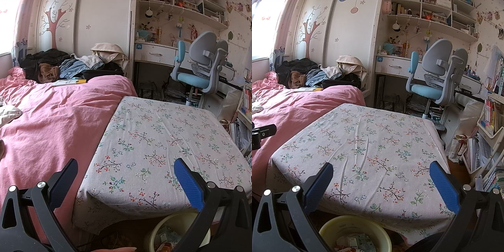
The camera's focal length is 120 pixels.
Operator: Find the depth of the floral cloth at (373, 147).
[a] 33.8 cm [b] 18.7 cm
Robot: a
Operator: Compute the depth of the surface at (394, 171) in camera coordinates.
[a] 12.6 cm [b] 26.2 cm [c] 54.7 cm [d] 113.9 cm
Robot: b
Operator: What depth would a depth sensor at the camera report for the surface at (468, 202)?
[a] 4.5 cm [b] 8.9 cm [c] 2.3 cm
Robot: a
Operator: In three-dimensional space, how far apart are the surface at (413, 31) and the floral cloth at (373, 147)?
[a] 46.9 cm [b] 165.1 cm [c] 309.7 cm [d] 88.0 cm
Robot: b
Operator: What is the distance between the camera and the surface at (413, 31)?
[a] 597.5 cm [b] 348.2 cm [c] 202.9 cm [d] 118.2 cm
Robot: d
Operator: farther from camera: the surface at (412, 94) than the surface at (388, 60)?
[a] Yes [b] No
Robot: a
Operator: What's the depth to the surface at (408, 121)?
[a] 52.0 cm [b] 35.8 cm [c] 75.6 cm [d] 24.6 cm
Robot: a
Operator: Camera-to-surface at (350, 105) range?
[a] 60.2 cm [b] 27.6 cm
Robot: a
